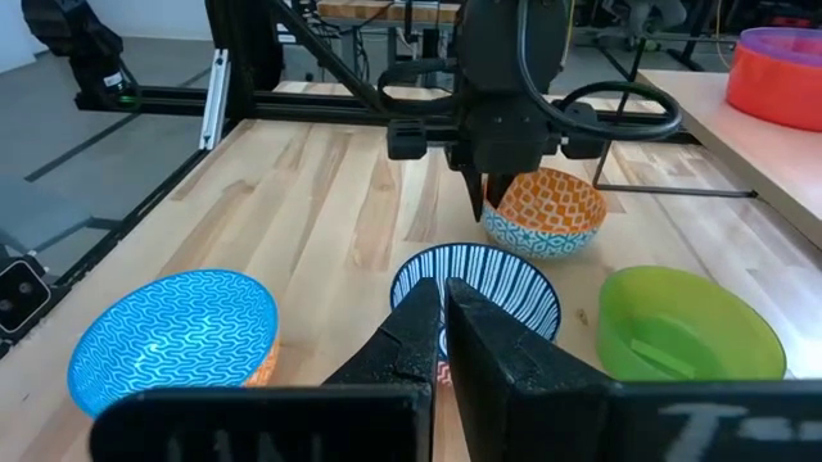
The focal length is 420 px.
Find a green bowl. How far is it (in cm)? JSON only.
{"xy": [681, 333], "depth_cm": 33.4}
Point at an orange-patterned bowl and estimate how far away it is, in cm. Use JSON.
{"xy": [560, 212], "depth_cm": 43.5}
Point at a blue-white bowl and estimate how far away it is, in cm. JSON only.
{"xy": [186, 333], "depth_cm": 30.5}
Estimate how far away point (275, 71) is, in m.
0.78
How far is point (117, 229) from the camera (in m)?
0.43
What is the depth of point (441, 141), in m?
0.34
